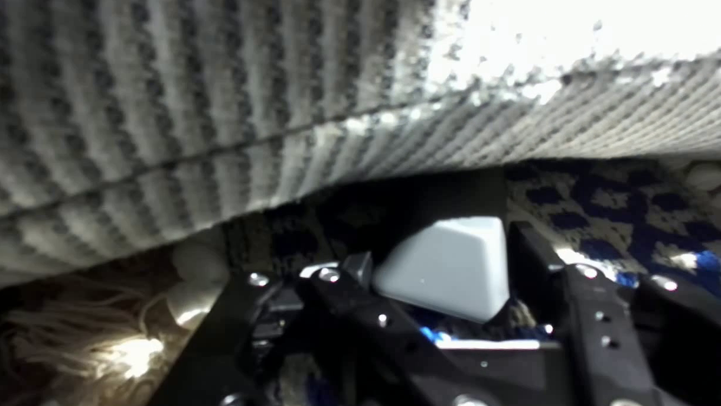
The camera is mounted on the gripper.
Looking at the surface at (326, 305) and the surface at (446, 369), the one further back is the surface at (326, 305).
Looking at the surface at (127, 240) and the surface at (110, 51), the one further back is the surface at (127, 240).
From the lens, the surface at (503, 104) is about 100 millimetres away.
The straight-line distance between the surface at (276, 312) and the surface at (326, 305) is 15 millimetres.
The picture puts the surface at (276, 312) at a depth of 114 millimetres.
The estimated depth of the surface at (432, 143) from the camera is 110 millimetres.
